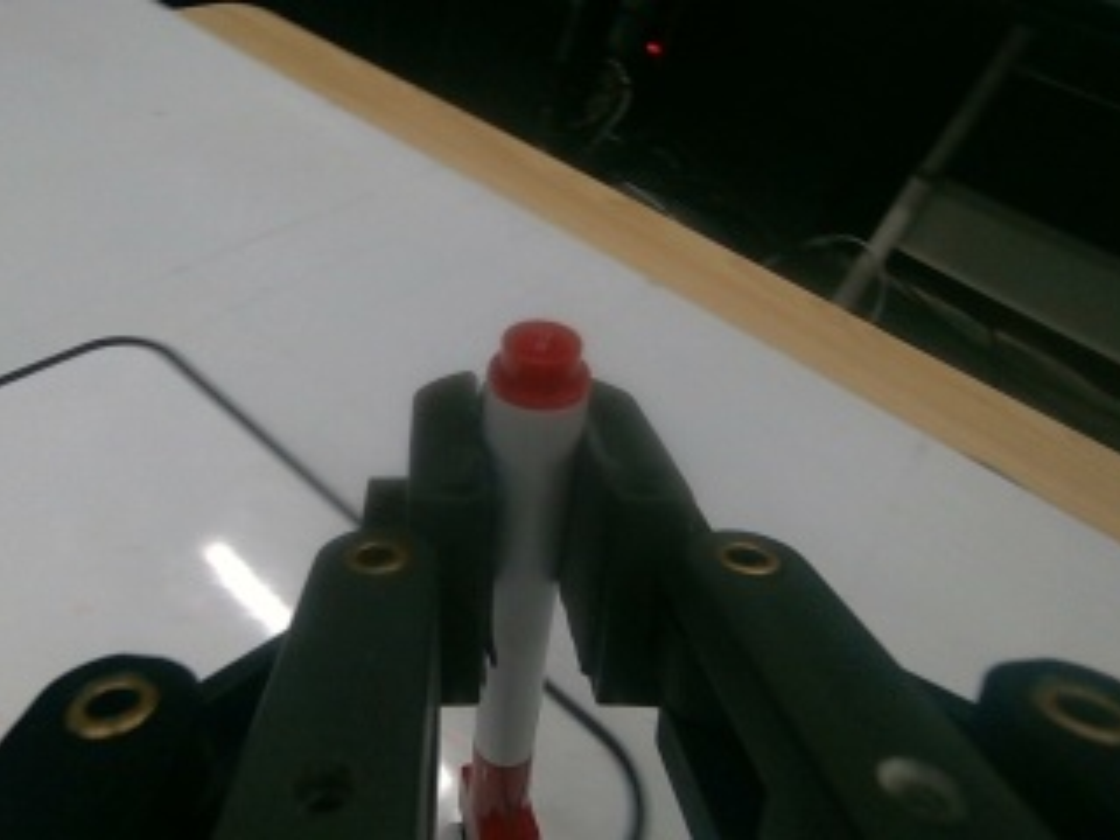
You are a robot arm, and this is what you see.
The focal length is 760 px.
Judging by the image, how wide do you think the red cap near (540,372) is?
=> 1.1 cm.
